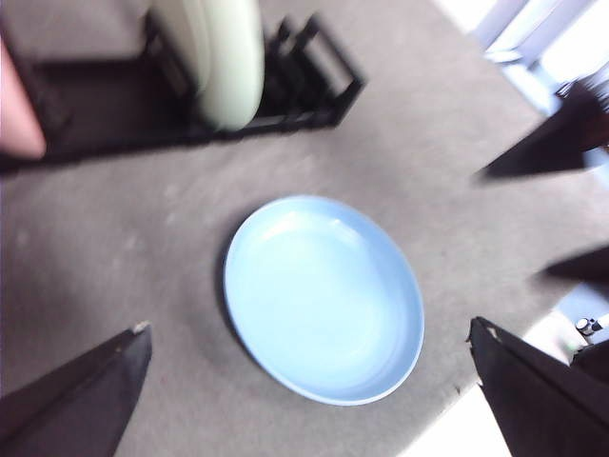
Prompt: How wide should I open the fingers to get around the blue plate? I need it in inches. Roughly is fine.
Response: About 8 inches

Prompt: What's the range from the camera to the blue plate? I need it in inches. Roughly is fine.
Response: About 16 inches

